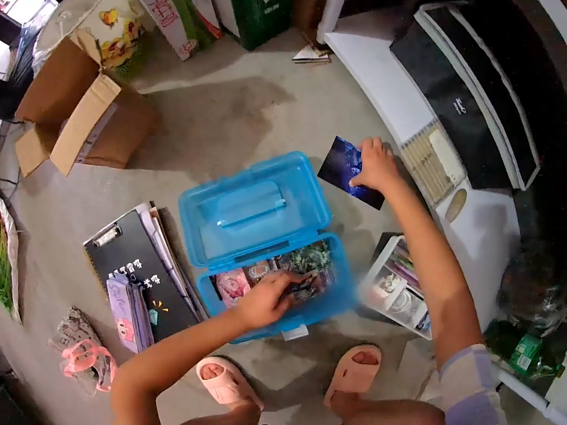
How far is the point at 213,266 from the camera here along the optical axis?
1.277ft

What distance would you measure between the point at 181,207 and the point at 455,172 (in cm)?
55.2

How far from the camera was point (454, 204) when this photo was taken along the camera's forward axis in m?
0.399

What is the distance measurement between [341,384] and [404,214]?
1.487 ft

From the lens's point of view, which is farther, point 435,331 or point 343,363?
point 343,363

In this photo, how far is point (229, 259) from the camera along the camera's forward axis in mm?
389

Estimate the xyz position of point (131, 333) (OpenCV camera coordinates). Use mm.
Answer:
(-352, 284, 414)

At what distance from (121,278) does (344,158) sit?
0.542m

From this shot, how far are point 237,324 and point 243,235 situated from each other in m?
0.166

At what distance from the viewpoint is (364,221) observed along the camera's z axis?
489mm

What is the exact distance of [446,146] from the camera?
1.269 feet

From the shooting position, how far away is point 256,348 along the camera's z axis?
0.504 meters

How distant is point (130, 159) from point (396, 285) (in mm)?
631

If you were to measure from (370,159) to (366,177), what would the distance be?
3.5 cm

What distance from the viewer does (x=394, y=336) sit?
1.686ft

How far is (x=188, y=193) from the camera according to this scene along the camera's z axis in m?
0.430

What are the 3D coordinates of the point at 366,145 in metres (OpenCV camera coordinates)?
(0.163, -0.131, 0.432)

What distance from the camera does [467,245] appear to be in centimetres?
39.4

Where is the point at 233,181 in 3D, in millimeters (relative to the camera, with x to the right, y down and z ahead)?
(-96, -60, 447)
